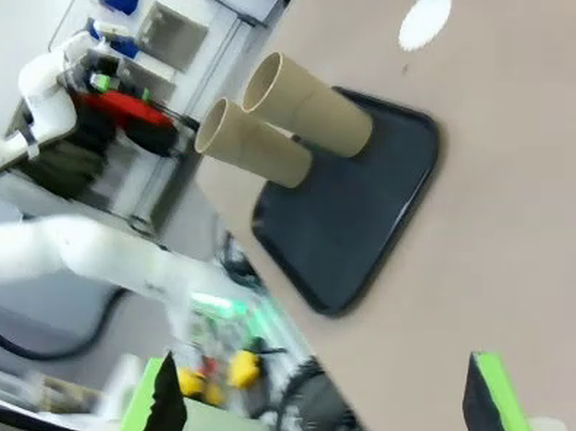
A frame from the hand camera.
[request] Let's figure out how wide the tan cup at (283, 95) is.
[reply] It's about 7.2 centimeters across.
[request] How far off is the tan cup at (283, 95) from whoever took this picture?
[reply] I'd say 60.1 centimeters.
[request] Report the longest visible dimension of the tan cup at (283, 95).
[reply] Looks like 16.8 centimeters.
